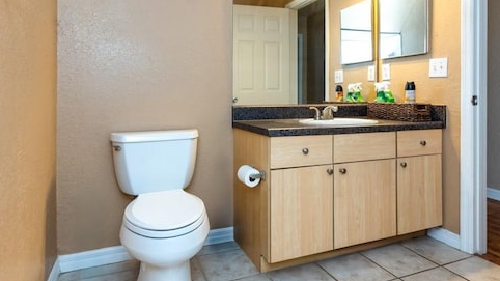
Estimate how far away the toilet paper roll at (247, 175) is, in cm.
174.5
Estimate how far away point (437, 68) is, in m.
2.115
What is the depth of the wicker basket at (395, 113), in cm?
218.8
